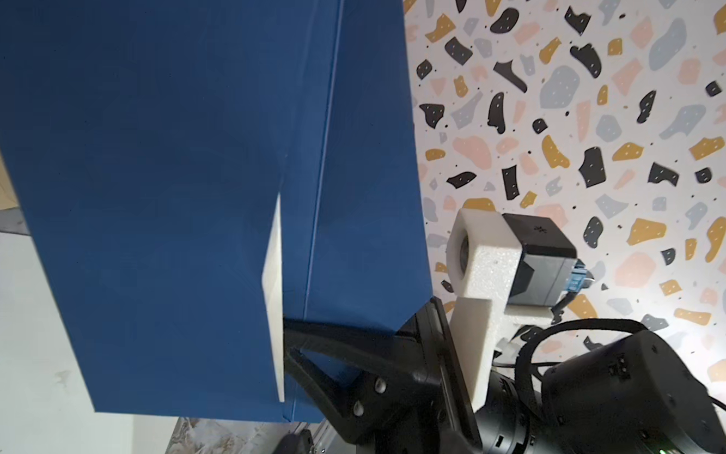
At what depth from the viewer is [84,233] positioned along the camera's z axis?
0.14 m

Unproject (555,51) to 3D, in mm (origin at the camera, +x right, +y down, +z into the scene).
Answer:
(290, -245, 551)

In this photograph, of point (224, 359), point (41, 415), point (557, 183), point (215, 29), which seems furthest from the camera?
point (557, 183)

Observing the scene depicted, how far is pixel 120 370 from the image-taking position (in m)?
0.18

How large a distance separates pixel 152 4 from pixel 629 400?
23.9cm

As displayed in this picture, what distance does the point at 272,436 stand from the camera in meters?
0.52

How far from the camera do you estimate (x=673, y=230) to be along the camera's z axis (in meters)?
0.55

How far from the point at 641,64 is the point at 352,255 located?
596mm

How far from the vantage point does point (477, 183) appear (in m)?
0.63

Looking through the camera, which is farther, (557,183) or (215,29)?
(557,183)

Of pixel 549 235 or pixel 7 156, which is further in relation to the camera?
pixel 549 235

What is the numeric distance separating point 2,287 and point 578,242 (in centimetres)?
70.4

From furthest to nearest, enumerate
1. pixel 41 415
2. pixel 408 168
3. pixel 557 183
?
pixel 557 183 → pixel 41 415 → pixel 408 168

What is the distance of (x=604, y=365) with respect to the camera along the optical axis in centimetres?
18.8

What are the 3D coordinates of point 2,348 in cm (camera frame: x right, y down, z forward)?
(-26.0, 8.2, 27.0)

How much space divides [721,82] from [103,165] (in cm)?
71.3

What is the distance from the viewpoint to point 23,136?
11.9 centimetres

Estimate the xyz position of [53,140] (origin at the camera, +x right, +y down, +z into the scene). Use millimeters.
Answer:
(-97, -25, 120)

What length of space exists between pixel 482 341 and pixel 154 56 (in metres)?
0.15

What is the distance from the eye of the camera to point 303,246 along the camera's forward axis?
147mm

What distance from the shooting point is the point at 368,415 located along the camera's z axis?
181 millimetres

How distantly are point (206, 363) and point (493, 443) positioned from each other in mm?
154

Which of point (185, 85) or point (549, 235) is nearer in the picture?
point (185, 85)
